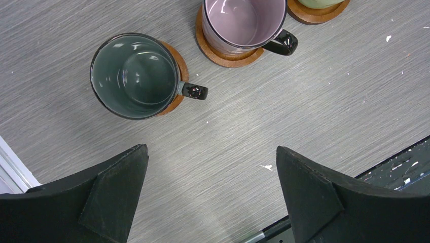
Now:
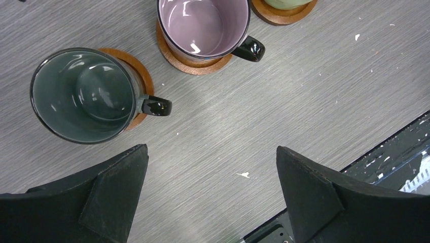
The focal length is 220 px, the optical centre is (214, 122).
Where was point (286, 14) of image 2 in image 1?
[318, 14]
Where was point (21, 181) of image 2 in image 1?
[66, 155]
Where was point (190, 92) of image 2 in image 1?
[221, 84]
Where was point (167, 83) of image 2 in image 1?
[201, 74]
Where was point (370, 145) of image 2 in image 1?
[397, 148]
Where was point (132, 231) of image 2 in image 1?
[158, 212]
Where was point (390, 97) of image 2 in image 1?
[421, 100]
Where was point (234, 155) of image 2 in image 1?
[259, 147]
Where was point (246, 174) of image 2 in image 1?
[269, 167]
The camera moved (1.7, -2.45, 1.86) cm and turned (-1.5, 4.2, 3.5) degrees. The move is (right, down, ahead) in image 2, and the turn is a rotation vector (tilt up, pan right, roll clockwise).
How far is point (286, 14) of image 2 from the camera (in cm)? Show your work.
In image 1: (318, 14)
Lens distortion: small
With the camera's turn undone = (318, 14) rotated by (1.5, -4.2, -3.5) degrees = (293, 5)
Shift in y = 5 - 14 = -9 px, too small to triangulate
Depth by eye ≈ 30.2 cm
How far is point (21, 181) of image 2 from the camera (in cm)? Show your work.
In image 1: (66, 155)
Lens distortion: small
With the camera's turn undone = (66, 155) rotated by (1.5, -4.2, -3.5) degrees = (44, 161)
Shift in x = 44 - 21 = 23 px
Pixels from centre = 44 - 214 = -170 px
Depth = (focal length × move right - pixels from centre × move ahead) / shift = (220 × 1.7 - (-170) × 1.86) / 23 = (374 - (-316.2)) / 23 = 690.2 / 23 = 30.0 cm
